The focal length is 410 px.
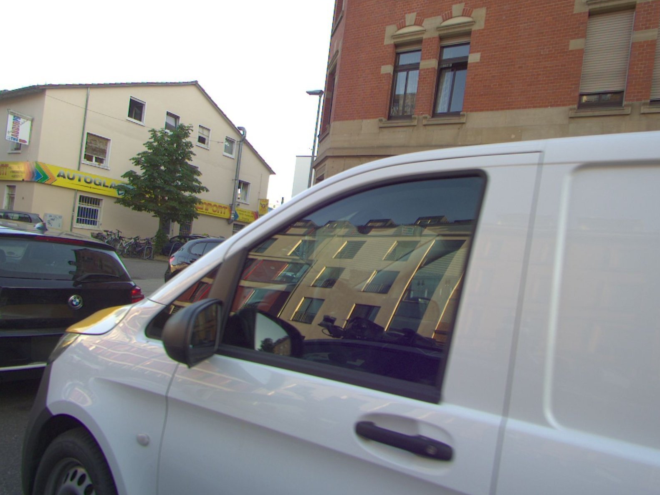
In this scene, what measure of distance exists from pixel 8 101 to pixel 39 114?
4330 mm

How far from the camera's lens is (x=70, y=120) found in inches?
924

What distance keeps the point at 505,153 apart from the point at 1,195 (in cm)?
3045

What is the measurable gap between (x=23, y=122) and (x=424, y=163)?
27558mm

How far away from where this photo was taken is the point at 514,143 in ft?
3.53

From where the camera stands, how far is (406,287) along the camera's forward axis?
2.62 metres

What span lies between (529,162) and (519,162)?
2 centimetres

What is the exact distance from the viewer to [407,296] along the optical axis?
107 inches

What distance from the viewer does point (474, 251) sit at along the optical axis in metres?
1.04

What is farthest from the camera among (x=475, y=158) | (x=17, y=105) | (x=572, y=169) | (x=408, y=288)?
(x=17, y=105)

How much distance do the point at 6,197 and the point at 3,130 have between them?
4.04 meters

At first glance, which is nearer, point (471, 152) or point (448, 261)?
point (448, 261)

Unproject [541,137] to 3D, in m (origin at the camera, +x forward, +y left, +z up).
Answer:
(1.01, -0.53, 0.26)

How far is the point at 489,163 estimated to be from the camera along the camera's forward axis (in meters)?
1.11

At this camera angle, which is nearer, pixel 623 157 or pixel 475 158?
pixel 623 157

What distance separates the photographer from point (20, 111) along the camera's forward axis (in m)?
23.9

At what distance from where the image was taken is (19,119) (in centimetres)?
2233

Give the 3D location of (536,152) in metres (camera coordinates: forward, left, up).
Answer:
(1.14, -0.58, 0.26)

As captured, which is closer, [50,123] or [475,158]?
[475,158]

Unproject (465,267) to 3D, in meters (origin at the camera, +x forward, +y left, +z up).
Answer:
(1.16, -0.39, -0.06)

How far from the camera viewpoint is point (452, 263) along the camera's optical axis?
1.03 meters

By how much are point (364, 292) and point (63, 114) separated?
26.1 m

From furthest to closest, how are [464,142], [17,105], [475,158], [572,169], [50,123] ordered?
[17,105]
[50,123]
[475,158]
[464,142]
[572,169]
